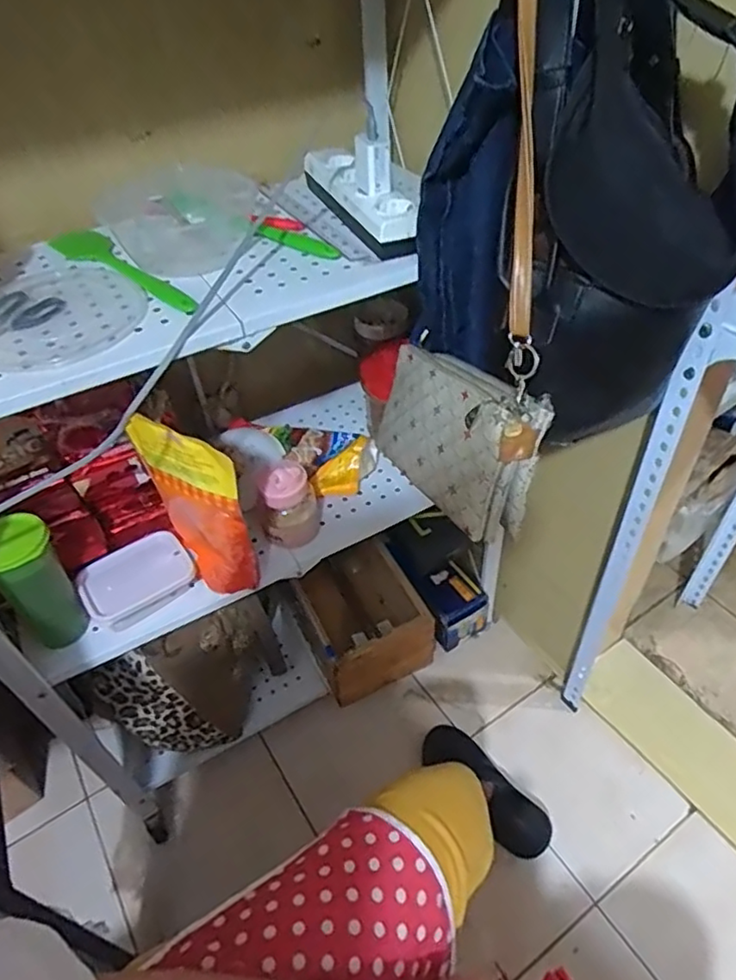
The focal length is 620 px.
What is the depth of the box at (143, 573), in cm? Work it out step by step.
Edge pixels: (86, 610), (189, 553)
Actual size ≈ 15.0 cm
Size in the image = sqrt((189 - 86)^2 + (610 - 553)^2) = 118 px
Distance from the camera = focal length * actual size / size in the image = 620 * 15.0 / 118 = 78.8 cm
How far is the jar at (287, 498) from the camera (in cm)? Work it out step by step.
Edge pixels: (284, 459), (297, 548)
Actual size ≈ 12.0 cm
Size in the image = sqrt((297 - 284)^2 + (548 - 459)^2) = 90 px
Distance from the camera = focal length * actual size / size in the image = 620 * 12.0 / 90 = 82.7 cm
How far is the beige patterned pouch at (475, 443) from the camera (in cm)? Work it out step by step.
Edge pixels: (514, 387), (469, 538)
Actual size ≈ 16.3 cm
Size in the image = sqrt((514 - 469)^2 + (538 - 387)^2) = 158 px
Distance from the camera = focal length * actual size / size in the image = 620 * 16.3 / 158 = 64.0 cm
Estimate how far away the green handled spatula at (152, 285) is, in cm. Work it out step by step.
Edge pixels: (53, 238), (197, 306)
Actual size ≈ 17.0 cm
Size in the image = sqrt((197 - 53)^2 + (306 - 238)^2) = 159 px
Distance from the camera = focal length * actual size / size in the image = 620 * 17.0 / 159 = 66.3 cm
